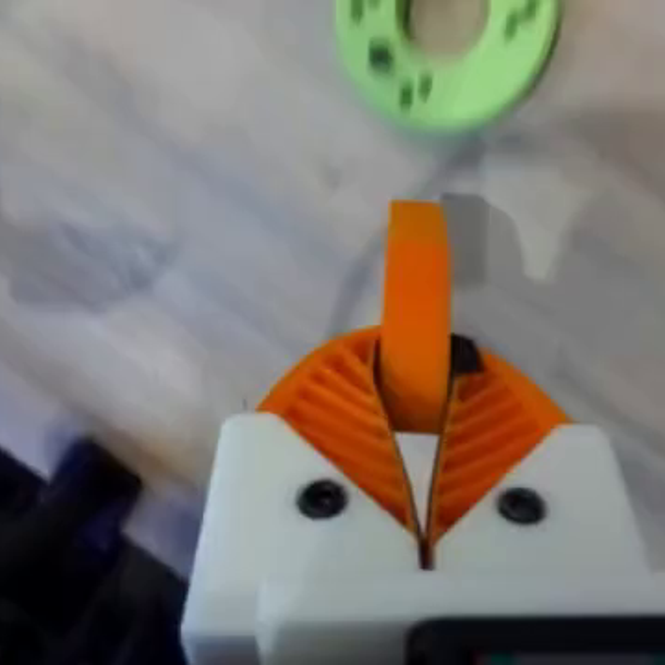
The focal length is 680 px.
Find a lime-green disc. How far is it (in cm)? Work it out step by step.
Location: (442, 95)
Endpoints: (346, 65), (544, 65)
Size in pixels = 544 - 346 = 198 px
Real size ~ 7.9 cm
Distance from the camera = focal length * real size / size in pixels = 680 * 7.9 / 198 = 27.1 cm
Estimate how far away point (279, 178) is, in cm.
31.8
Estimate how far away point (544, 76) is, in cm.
28.4
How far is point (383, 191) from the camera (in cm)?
31.0
